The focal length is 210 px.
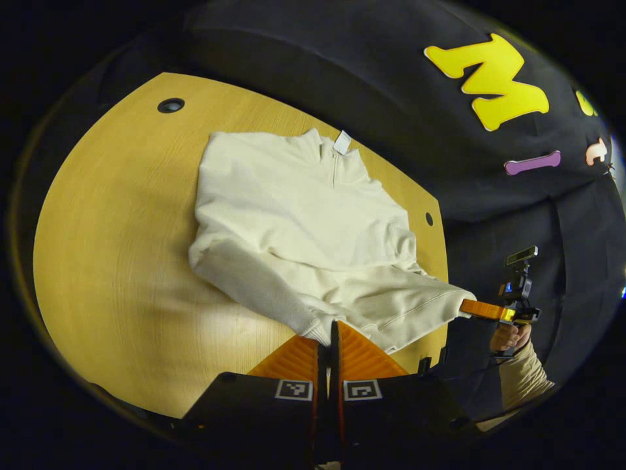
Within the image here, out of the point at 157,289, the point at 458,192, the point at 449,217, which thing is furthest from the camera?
the point at 449,217

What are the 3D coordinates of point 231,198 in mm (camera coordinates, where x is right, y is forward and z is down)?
(-113, 268, -56)

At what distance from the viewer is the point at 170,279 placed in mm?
217

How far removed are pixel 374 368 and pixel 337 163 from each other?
446mm

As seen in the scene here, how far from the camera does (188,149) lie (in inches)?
10.46

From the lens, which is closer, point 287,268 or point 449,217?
point 287,268

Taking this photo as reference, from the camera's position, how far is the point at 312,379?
0.071 metres

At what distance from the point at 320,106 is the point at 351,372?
0.541m

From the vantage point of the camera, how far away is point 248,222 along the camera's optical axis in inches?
10.53

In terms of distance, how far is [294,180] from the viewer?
343mm

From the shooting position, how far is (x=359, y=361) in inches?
3.34

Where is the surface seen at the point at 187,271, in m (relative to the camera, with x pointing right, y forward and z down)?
(-0.165, 0.233, 0.052)

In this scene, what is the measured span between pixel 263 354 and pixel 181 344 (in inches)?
4.70

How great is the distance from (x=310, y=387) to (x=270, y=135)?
41.0cm

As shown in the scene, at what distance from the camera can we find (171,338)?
0.624 feet

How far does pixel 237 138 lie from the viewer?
307 millimetres

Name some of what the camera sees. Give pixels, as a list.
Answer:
- wooden table (119, 261)

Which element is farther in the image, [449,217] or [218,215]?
[449,217]
